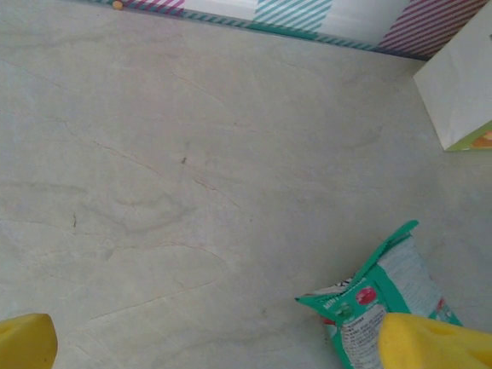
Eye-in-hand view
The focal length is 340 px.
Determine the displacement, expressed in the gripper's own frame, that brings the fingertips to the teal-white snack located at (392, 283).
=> Right 0.140 m, down 0.098 m and forward 0.141 m
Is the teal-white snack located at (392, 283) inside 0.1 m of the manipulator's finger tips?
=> No
